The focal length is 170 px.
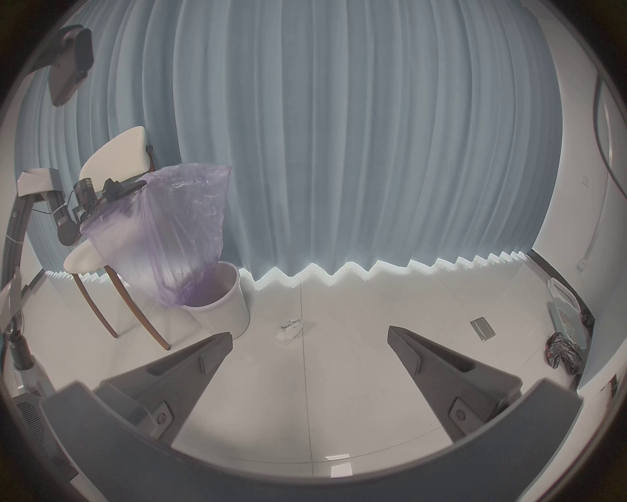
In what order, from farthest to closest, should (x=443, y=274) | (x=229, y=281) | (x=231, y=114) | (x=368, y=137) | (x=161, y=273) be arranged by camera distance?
(x=443, y=274)
(x=229, y=281)
(x=368, y=137)
(x=231, y=114)
(x=161, y=273)

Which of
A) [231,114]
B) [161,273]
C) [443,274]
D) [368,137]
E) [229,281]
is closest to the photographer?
[161,273]

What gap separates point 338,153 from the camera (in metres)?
0.522

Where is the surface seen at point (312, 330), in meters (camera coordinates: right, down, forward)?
(0.000, 0.303, 0.623)

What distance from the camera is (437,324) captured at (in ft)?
1.948

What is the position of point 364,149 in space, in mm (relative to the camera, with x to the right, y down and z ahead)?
(184, -359, 530)

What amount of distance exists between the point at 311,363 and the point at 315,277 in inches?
16.91

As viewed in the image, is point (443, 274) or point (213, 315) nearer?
point (213, 315)

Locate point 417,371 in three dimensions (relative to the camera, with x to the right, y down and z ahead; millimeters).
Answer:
(52, 59, 65)

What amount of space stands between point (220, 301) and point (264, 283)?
38.8cm

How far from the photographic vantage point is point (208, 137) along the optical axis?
50.0 centimetres

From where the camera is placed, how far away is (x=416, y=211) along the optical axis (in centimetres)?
68.2

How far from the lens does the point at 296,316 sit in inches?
26.75

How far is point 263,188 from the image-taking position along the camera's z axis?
0.627 meters

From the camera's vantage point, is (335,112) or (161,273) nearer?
(161,273)

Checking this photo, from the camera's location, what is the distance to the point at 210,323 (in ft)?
1.548

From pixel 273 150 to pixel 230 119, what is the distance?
0.590 ft

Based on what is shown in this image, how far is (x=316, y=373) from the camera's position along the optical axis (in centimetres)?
48.4

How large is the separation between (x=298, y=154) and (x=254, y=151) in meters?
0.165

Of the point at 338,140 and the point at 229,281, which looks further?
the point at 229,281

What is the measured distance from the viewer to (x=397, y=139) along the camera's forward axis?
49.9 cm

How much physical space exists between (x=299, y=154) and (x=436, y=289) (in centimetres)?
89.5

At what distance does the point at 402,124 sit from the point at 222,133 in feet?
2.057
